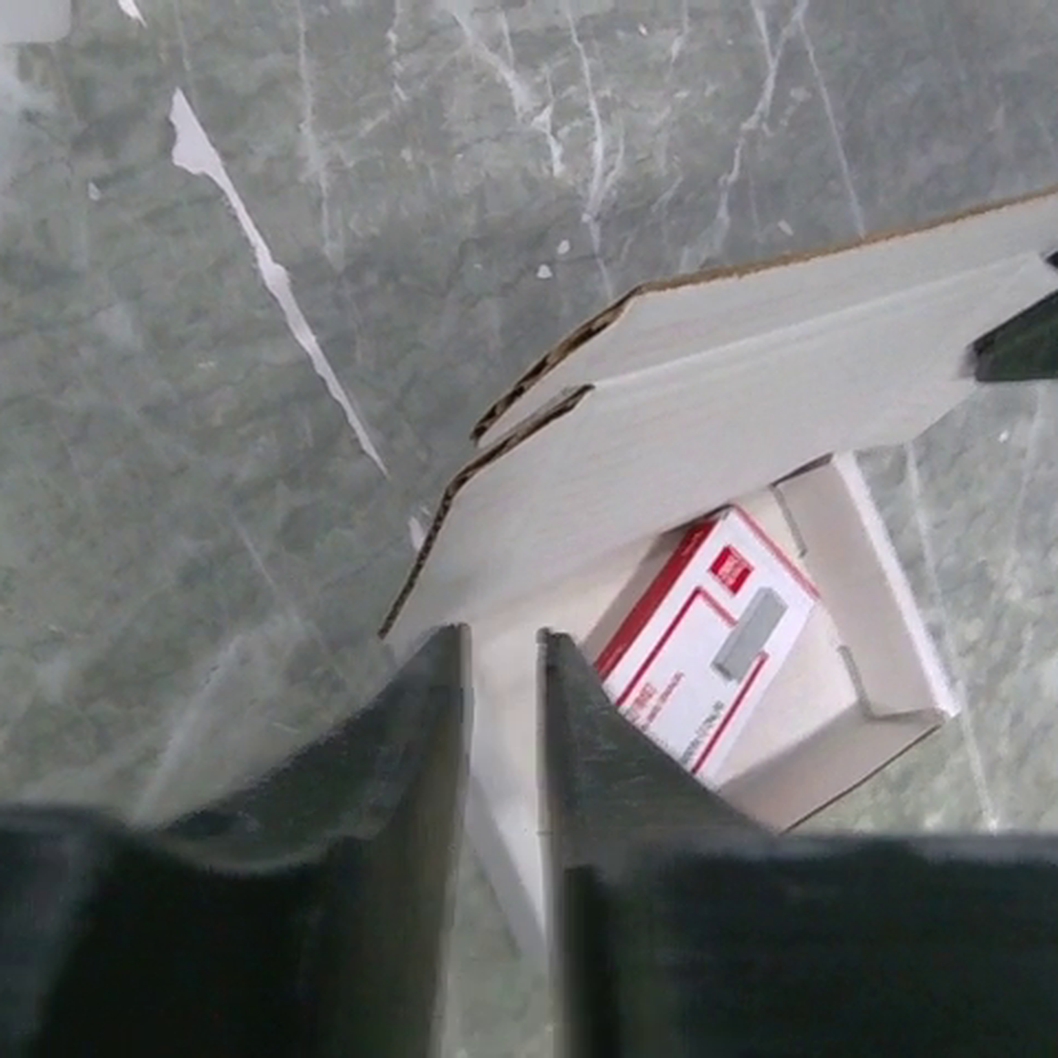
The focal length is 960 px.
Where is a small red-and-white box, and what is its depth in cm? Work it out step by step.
Position in the image: (704, 640)
Opposite edges: (645, 591), (770, 678)
Size in pixels = √((770 − 645)² + (678 − 591)²) = 152 px
Actual size ≈ 3.9 cm
Depth = focal length × actual size / size in pixels = 960 × 3.9 / 152 = 24.6 cm
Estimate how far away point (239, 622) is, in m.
0.20
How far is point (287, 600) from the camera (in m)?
0.21
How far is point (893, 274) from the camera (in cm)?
15.5
